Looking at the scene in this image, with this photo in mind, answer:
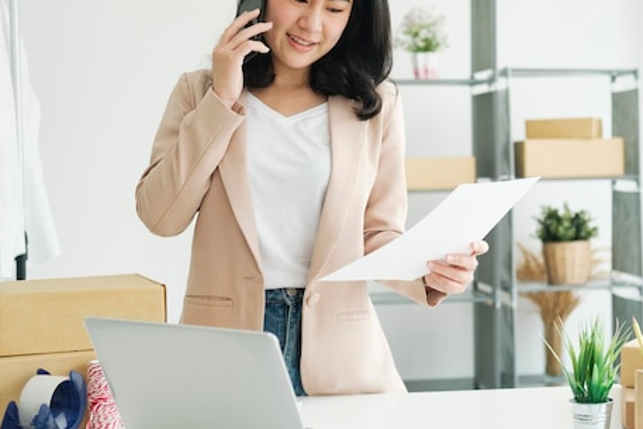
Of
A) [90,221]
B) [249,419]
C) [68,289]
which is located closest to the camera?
[249,419]

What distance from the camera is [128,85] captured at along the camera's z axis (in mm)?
4320

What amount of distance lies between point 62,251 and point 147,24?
0.93 m

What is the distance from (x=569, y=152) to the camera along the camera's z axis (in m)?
4.12

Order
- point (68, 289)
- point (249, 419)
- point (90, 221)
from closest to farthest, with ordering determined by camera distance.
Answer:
1. point (249, 419)
2. point (68, 289)
3. point (90, 221)

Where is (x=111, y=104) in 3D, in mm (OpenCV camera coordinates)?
(-811, -425, 4320)

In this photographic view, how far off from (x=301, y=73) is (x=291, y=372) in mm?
572

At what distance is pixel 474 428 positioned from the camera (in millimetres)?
1683

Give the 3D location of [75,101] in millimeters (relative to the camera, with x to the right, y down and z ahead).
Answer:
(-948, -434, 4305)

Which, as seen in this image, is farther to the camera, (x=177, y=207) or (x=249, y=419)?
(x=177, y=207)

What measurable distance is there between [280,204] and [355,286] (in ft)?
0.67

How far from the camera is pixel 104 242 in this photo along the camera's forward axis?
4.33 meters

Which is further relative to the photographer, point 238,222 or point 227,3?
point 227,3

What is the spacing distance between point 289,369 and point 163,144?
0.47m

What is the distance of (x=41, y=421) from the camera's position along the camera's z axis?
1569mm

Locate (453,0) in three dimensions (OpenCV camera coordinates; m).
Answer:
(0.54, -0.87, 4.50)

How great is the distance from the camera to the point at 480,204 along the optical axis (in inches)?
64.4

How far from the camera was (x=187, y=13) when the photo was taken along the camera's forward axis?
171 inches

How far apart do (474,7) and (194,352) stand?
3.14 meters

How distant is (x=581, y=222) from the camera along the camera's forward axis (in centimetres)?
427

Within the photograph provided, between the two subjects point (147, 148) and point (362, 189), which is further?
point (147, 148)

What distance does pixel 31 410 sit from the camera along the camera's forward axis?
1.63 meters

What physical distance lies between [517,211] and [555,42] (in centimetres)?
72
